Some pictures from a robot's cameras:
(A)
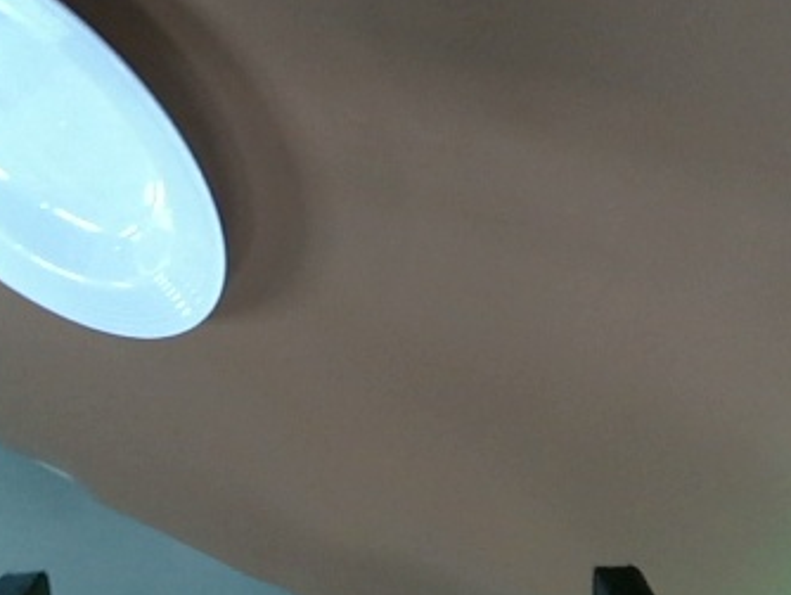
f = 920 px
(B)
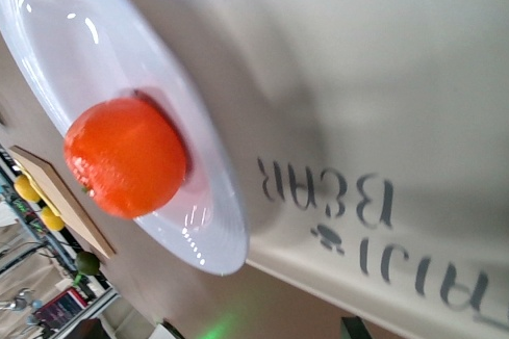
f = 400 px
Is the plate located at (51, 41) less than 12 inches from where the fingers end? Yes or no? Yes
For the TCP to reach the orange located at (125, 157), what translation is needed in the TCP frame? For the jaws to reach the orange located at (125, 157), they need to travel 2.3 inches to the left, 2.5 inches up and 2.8 inches forward.
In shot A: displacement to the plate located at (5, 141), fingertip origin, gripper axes The arm brings its fingertips to the plate located at (5, 141) by translating the gripper 6.8 inches to the left, 3.1 inches up and 11.6 inches forward.
